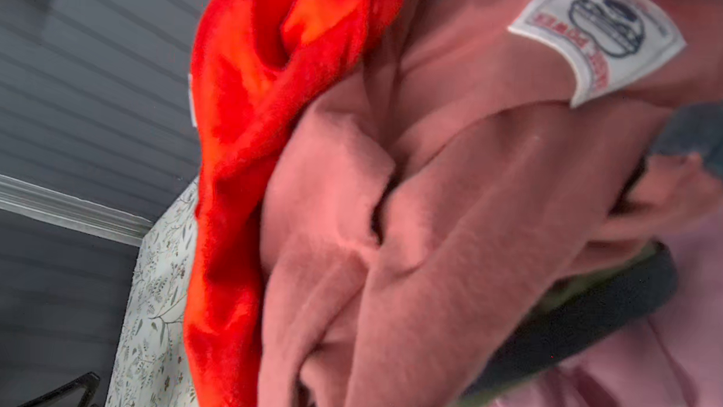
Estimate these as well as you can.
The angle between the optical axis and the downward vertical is 51 deg.
